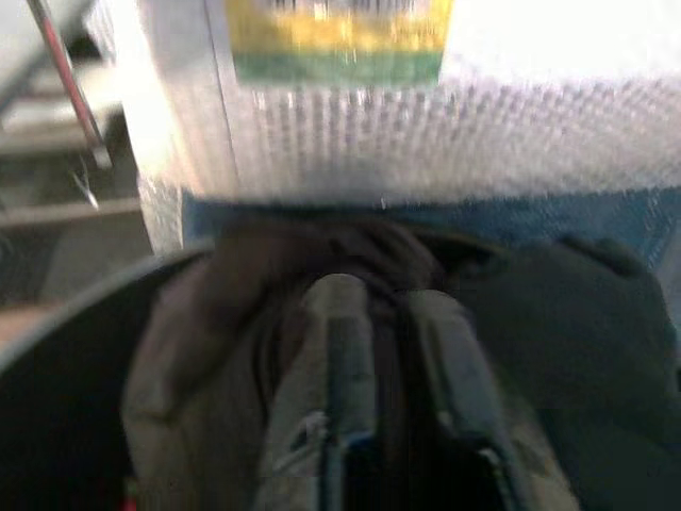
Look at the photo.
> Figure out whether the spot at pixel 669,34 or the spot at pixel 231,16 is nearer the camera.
The spot at pixel 231,16.
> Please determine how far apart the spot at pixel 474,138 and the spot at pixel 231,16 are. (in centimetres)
11.9 centimetres.
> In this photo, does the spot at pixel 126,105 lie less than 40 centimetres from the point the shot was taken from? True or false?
True.
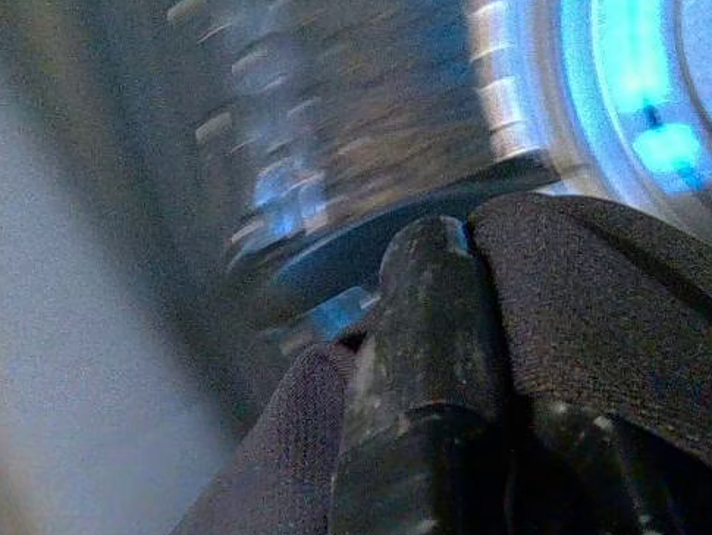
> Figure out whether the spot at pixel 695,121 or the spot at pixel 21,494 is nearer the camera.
The spot at pixel 21,494.
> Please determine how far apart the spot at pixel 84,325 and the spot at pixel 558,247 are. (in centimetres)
18.5 centimetres.
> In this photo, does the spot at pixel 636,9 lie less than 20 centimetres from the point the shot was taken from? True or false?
False.
